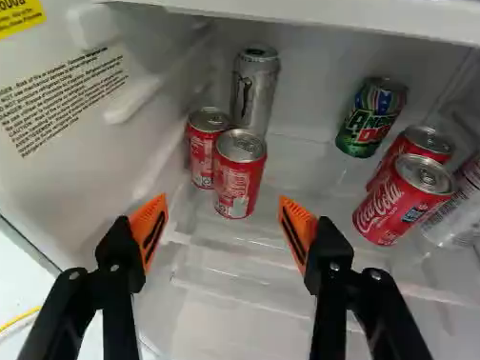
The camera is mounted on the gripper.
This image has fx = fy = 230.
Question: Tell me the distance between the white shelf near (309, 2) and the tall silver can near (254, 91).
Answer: 20.8 centimeters

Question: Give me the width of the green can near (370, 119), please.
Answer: 6.8 centimeters

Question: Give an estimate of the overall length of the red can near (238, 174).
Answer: 11.3 centimeters

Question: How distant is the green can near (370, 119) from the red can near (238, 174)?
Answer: 24.1 centimeters

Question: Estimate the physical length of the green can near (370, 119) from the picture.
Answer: 12.7 centimeters

